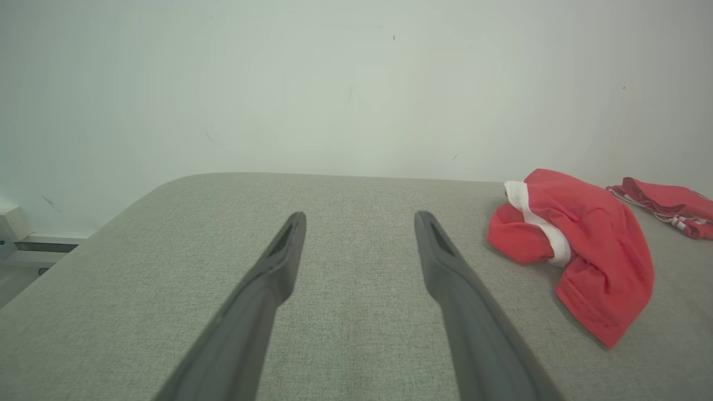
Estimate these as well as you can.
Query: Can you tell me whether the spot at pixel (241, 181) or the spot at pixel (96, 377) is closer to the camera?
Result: the spot at pixel (96, 377)
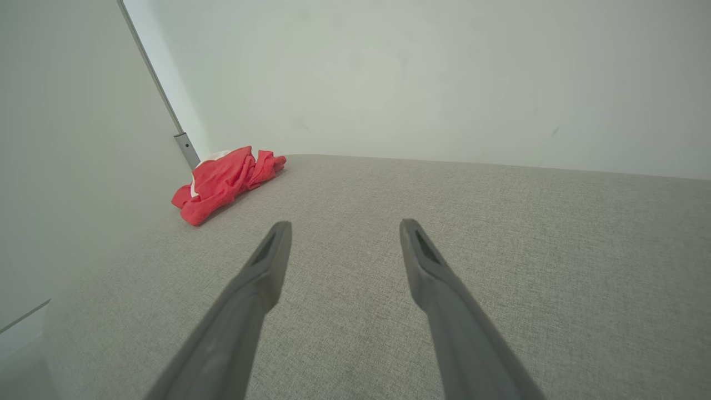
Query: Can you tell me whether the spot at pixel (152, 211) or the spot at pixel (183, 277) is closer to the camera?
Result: the spot at pixel (183, 277)
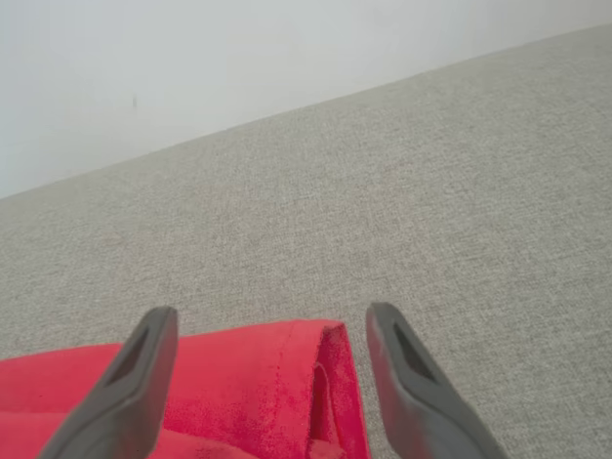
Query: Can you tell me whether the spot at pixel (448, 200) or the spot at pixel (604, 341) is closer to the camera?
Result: the spot at pixel (604, 341)
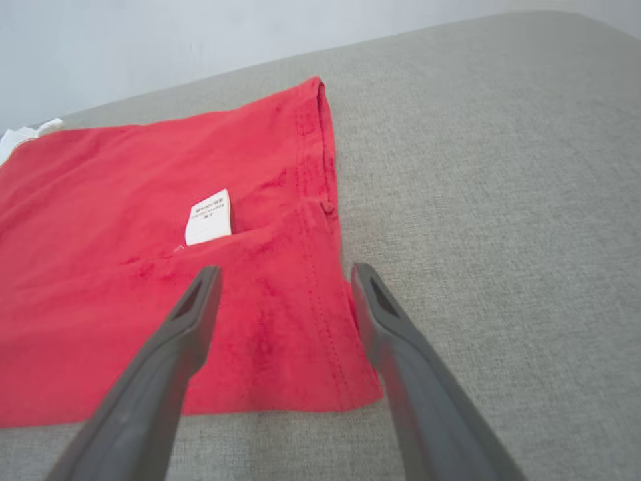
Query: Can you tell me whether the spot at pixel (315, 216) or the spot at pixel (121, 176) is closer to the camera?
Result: the spot at pixel (315, 216)
